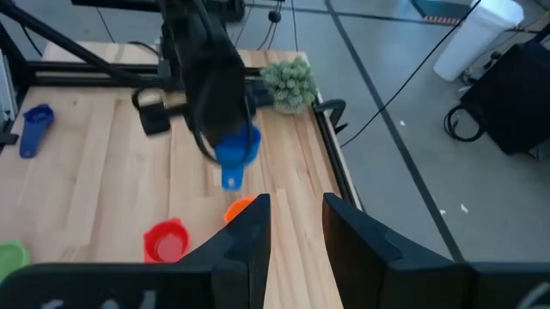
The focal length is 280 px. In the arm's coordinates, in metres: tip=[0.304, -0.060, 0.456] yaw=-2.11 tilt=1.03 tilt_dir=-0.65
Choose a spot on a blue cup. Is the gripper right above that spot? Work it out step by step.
Blue cup: at (234, 158)
Spot straight below the gripper: below the image
Offset right in the image ≈ -0.026 m
Offset up in the image ≈ 0.174 m
Image right, in the arm's axes = (cos(yaw), sin(yaw)) = (cos(-2.11), sin(-2.11)) = (-0.513, -0.858)
Image up, in the arm's axes = (-sin(yaw), cos(yaw)) = (0.858, -0.513)
Move = offset right · image right + offset up · image up = -0.026 · (-0.513, -0.858) + 0.174 · (0.858, -0.513) = (0.163, -0.067) m
New position = tip + move = (0.304, -0.060) + (0.163, -0.067) = (0.467, -0.127) m
Length of the move = √(0.163² + (-0.067)²) = 0.176 m
Lined up (within 0.02 m)? 0.176 ≥ 0.02, so no
